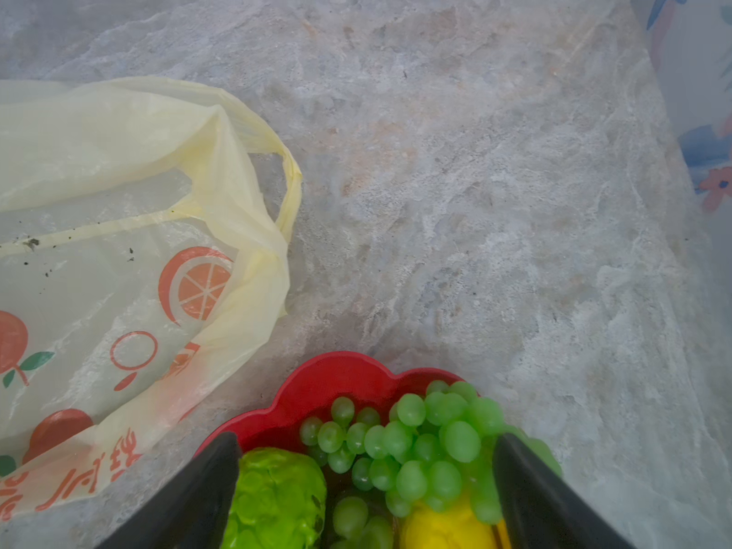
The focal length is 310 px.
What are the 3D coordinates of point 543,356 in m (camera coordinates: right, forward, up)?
(0.162, 0.278, -0.070)

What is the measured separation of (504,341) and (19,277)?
1.364 feet

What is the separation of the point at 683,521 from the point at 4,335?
570 mm

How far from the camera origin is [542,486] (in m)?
0.070

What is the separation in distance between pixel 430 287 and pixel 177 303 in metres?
0.222

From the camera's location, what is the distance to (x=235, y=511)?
0.576 ft

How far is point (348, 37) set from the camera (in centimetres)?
34.8

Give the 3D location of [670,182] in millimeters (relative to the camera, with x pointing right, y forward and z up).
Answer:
(335, 333, 94)

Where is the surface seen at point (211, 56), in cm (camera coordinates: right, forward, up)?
(-16.5, 33.2, 21.8)

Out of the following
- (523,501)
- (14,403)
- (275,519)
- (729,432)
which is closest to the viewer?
(523,501)

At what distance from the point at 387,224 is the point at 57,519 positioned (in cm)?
32.9

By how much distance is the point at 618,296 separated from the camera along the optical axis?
0.298 metres

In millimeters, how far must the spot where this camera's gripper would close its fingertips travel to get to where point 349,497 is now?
135

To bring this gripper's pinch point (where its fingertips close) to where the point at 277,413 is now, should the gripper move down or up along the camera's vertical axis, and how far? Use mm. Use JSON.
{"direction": "down", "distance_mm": 38}

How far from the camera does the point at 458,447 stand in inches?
6.24

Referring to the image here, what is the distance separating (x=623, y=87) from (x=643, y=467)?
0.382 m

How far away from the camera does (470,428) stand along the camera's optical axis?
0.531 ft

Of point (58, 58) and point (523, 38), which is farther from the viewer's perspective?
point (523, 38)

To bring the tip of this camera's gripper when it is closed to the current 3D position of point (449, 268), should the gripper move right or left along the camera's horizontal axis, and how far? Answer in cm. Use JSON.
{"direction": "right", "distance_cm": 7.7}

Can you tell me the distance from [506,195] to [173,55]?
37.7 centimetres

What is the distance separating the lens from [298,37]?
0.344 metres

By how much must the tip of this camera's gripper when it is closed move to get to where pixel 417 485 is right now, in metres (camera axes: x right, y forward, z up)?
(0.027, 0.077, -0.060)

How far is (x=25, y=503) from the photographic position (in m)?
0.191

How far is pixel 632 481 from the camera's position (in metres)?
0.259

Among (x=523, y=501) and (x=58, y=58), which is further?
(x=58, y=58)

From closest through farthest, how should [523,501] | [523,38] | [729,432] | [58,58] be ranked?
[523,501] < [729,432] < [58,58] < [523,38]

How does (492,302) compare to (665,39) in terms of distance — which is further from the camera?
(665,39)
